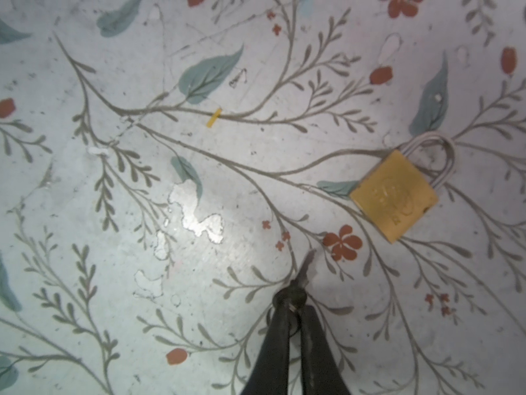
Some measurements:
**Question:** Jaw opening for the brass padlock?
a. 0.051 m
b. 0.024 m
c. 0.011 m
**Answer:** b

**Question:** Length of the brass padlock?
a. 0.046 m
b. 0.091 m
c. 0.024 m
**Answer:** a

